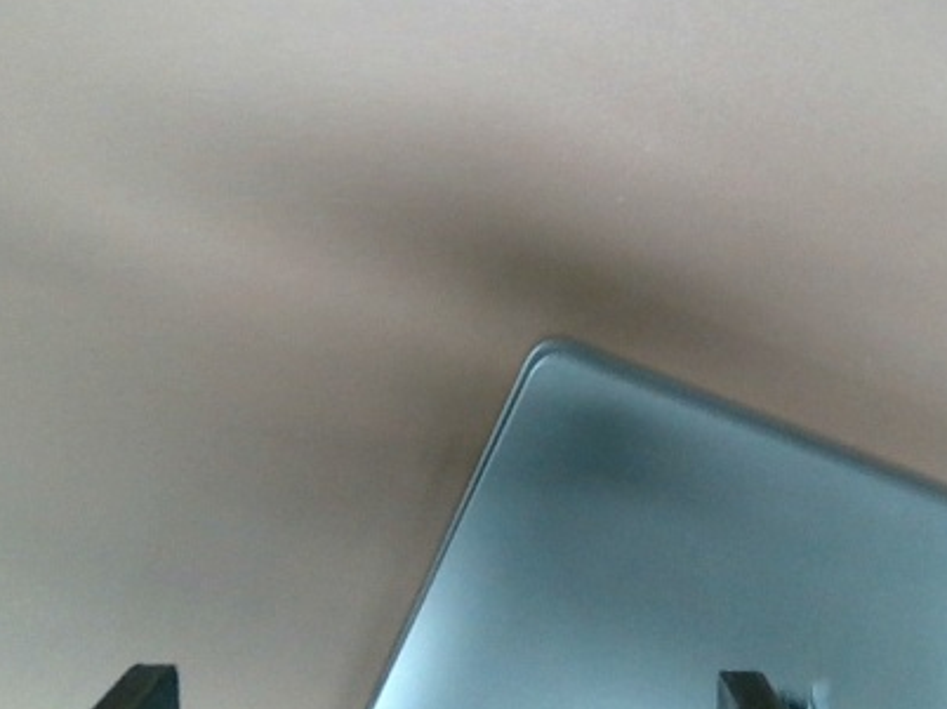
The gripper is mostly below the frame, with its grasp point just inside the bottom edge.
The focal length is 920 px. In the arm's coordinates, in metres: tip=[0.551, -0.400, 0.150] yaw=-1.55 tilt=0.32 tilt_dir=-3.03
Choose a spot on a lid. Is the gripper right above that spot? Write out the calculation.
Lid: at (785, 641)
Going straight down, the gripper lands at: (461, 348)
Offset right in the image ≈ 0.119 m
Offset up in the image ≈ -0.125 m
Image right, in the arm's axes = (cos(yaw), sin(yaw)) = (cos(-1.55), sin(-1.55)) = (0.021, -1.000)
Image up, in the arm's axes = (-sin(yaw), cos(yaw)) = (1.000, 0.021)
Move = offset right * image right + offset up * image up = 0.119 * (0.021, -1.000) + (-0.125) * (1.000, 0.021) = (-0.123, -0.122) m
New position = tip + move = (0.551, -0.400) + (-0.123, -0.122) = (0.428, -0.522) m
Length of the move = sqrt((-0.123)^2 + (-0.122)^2) = 0.173 m
Lined up (within 0.02 m)? 0.173 >= 0.02, so no
